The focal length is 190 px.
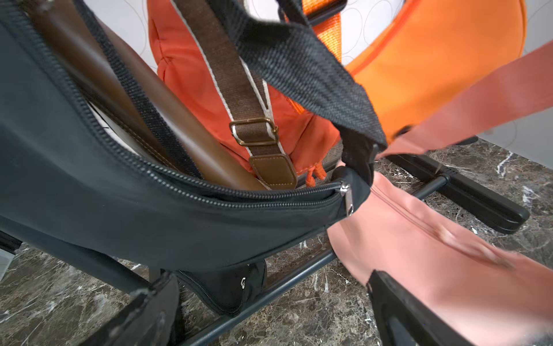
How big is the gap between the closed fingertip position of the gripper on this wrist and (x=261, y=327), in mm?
251

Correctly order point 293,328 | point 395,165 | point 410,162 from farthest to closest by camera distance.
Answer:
point 395,165, point 410,162, point 293,328

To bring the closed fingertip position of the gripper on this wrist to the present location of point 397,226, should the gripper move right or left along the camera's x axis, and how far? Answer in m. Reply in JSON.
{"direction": "right", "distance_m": 0.204}

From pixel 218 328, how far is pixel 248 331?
4.3cm

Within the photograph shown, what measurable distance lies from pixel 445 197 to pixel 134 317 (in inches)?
20.14

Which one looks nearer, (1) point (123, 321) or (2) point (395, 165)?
(1) point (123, 321)

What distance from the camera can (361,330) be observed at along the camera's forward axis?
26.7 cm

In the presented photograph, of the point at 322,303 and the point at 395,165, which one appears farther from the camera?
the point at 395,165

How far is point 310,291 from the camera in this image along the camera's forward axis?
12.13 inches

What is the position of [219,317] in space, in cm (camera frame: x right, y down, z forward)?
(-8.3, 20.7, 29.5)

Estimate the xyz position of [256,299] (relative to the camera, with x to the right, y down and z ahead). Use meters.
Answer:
(-0.027, 0.184, 0.301)

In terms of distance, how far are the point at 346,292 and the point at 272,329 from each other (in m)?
0.123

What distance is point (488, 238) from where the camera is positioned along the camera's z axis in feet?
1.073

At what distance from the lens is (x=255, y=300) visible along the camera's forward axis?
0.300 meters

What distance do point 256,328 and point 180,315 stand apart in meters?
0.125

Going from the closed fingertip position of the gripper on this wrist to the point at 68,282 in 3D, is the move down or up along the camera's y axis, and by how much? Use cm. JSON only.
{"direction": "down", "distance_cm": 14.9}

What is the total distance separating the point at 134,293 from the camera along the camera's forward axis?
8.53 inches

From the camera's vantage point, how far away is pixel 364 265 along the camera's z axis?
294 millimetres

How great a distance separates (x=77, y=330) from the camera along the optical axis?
0.314 meters

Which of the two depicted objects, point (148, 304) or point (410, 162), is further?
point (410, 162)

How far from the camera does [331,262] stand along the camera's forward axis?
13.13 inches

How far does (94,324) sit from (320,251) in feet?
1.289

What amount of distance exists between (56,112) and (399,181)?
51.3cm

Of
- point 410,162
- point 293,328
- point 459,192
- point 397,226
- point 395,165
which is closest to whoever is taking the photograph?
point 293,328

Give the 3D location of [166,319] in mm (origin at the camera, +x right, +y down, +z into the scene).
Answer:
(-48, 61, 85)

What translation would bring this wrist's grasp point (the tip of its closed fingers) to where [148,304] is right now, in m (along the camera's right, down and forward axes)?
(-0.047, -0.004, -0.023)

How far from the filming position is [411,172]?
0.442 meters
